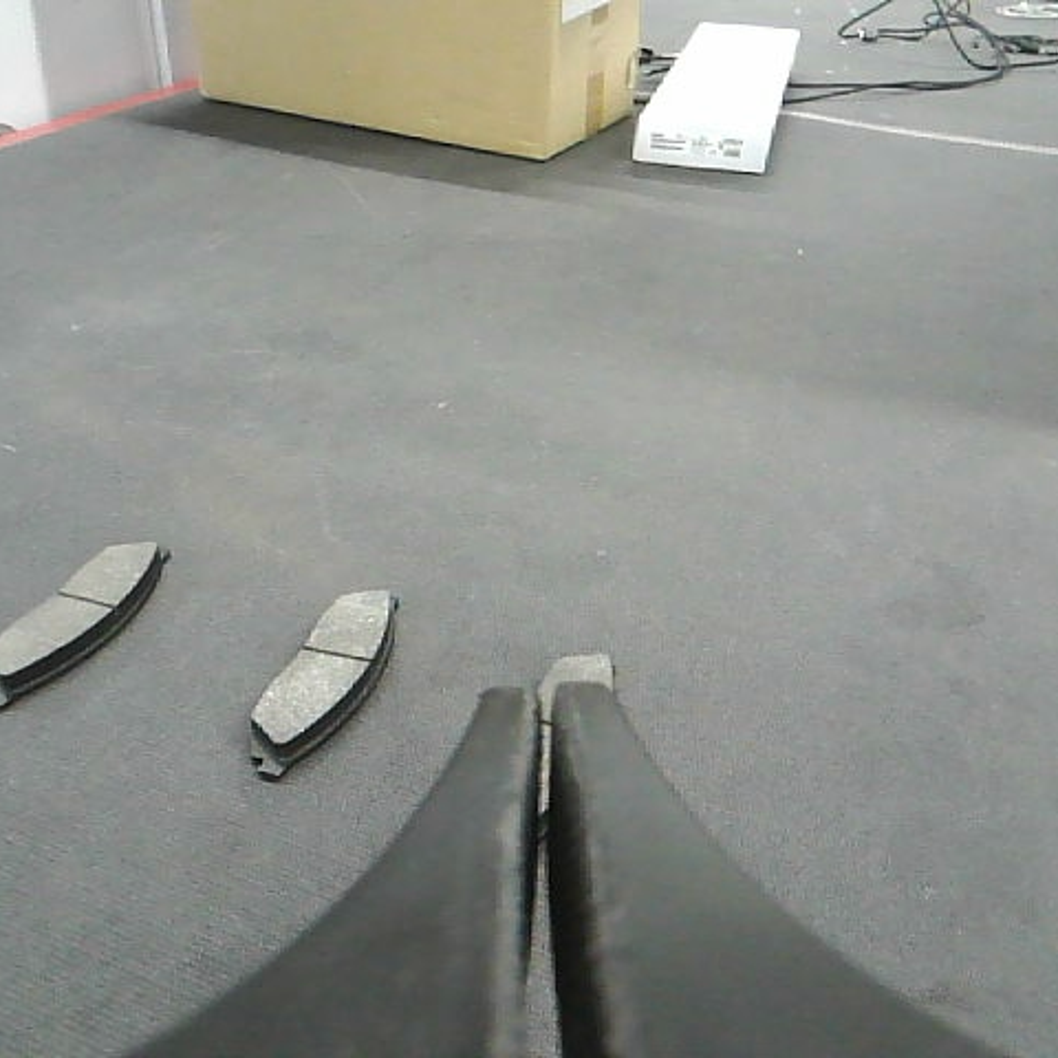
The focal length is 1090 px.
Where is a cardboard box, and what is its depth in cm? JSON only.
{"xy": [523, 78], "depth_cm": 111.2}
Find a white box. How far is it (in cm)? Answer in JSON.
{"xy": [708, 120], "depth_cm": 114.2}
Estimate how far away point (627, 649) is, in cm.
50.2
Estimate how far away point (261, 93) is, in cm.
125.7
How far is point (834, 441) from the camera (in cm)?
67.2
